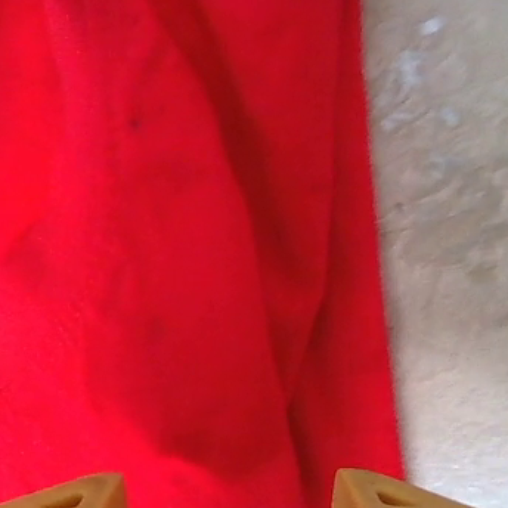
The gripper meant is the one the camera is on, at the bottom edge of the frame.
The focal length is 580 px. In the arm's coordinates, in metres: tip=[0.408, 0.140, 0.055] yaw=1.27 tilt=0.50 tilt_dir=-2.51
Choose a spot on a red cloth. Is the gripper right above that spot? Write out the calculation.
Red cloth: pixel (77, 248)
Where the gripper would land: (299, 417)
Offset right in the image ≈ -0.055 m
Offset up in the image ≈ 0.035 m
Image right, in the arm's axes = (cos(yaw), sin(yaw)) = (cos(1.27), sin(1.27)) = (0.296, 0.955)
Image up, in the arm's axes = (-sin(yaw), cos(yaw)) = (-0.955, 0.296)
Move = offset right × image right + offset up × image up = -0.055 × (0.296, 0.955) + 0.035 × (-0.955, 0.296) = (-0.050, -0.042) m
New position = tip + move = (0.408, 0.140) + (-0.050, -0.042) = (0.358, 0.098) m
Length of the move = √((-0.050)² + (-0.042)²) = 0.065 m
Lined up (within 0.02 m)? 0.065 ≥ 0.02, so no
